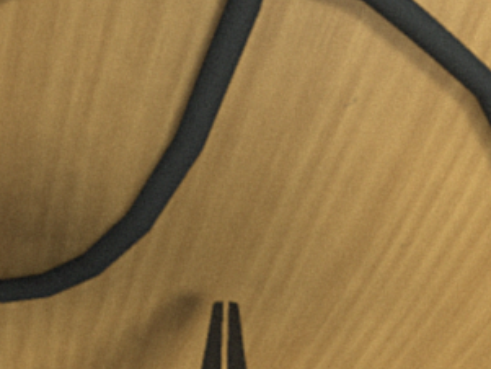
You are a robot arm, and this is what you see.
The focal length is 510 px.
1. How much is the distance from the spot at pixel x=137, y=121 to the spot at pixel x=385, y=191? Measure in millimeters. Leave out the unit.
59
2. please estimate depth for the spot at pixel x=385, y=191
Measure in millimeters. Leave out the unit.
117
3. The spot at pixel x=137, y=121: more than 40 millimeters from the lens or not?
Yes
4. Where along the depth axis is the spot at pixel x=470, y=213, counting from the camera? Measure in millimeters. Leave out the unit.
120
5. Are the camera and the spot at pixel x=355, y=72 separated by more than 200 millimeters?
No
